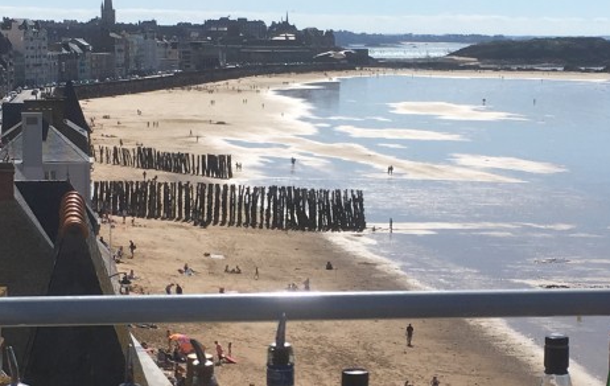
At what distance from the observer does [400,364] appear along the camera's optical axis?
1043 inches

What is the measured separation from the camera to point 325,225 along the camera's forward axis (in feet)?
162

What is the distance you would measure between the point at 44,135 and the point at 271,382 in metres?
29.7

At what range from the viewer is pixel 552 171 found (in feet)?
208

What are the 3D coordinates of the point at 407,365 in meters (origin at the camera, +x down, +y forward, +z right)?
(3.61, 26.38, 2.14)

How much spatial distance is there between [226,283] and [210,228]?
13.6 m

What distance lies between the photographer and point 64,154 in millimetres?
29860

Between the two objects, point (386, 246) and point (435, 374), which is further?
point (386, 246)

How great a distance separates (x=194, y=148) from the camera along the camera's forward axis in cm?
8002

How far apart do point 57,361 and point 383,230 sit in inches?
1522

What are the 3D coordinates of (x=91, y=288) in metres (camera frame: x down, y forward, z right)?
(0.69, 9.12, -1.54)

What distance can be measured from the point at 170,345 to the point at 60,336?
1838 cm

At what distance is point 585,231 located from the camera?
145ft

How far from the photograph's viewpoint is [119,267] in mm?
38085

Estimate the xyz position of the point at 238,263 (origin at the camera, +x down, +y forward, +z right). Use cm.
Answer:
(228, 4084, -215)

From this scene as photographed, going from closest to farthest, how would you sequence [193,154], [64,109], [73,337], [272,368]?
[272,368]
[73,337]
[64,109]
[193,154]

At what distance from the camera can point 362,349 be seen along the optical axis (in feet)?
90.8

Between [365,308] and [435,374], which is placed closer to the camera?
[365,308]

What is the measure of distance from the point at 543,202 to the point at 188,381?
49.9 m

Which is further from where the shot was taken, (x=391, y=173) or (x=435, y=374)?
(x=391, y=173)

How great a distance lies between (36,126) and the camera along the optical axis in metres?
28.4

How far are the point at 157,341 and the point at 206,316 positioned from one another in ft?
80.3

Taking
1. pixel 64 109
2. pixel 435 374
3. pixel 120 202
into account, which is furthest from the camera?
pixel 120 202
